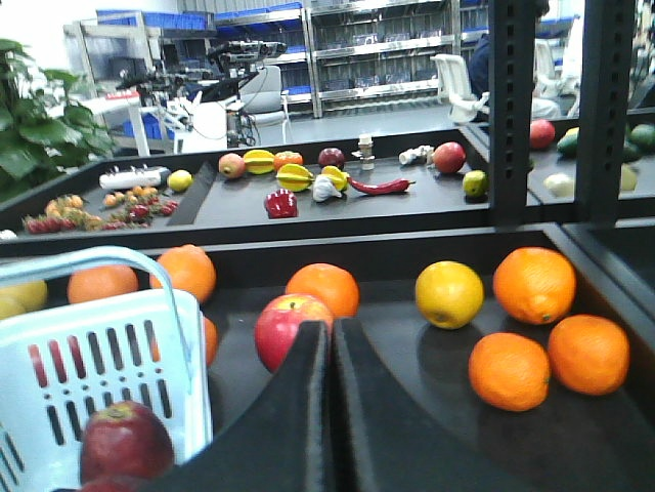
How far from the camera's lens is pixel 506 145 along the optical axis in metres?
0.752

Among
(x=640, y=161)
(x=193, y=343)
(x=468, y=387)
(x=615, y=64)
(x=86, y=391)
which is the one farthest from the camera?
(x=640, y=161)

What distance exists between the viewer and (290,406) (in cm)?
8.0

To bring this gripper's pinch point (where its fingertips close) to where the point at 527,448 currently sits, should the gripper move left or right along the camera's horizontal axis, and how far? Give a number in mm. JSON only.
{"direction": "right", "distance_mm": 182}

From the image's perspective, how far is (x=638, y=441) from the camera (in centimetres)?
45.7

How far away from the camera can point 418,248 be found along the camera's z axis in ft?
2.578

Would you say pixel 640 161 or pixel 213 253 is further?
pixel 640 161

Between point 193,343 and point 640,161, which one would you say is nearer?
point 193,343

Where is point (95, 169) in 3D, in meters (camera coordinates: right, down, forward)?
(-0.719, -0.188, 1.596)

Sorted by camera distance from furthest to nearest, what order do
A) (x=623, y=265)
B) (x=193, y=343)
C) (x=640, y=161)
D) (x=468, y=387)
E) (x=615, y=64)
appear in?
(x=640, y=161) → (x=615, y=64) → (x=623, y=265) → (x=468, y=387) → (x=193, y=343)

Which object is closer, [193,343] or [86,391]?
[193,343]

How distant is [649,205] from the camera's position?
829 mm

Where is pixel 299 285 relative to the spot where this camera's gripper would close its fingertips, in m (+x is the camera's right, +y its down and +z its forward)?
(-0.034, 0.042, 0.535)

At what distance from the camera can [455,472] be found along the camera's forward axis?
0.062 meters

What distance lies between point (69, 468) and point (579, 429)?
0.478m

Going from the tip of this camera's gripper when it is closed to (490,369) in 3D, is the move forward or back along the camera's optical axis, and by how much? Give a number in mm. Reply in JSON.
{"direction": "forward", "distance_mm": 367}

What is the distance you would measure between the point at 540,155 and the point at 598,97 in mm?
710

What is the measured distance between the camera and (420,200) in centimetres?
115.9

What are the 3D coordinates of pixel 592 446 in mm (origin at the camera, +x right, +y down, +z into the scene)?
(239, 194, 457)

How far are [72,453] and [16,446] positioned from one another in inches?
1.93

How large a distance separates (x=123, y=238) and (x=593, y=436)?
0.796m

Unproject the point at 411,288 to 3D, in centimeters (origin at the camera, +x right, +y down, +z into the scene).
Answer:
(13.2, 9.0, 77.6)

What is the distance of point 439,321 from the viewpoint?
0.638 m

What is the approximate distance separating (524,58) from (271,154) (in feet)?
3.148

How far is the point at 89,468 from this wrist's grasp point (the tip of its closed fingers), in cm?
37.4

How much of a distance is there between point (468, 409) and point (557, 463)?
9.5cm

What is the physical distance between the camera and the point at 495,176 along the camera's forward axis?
2.553ft
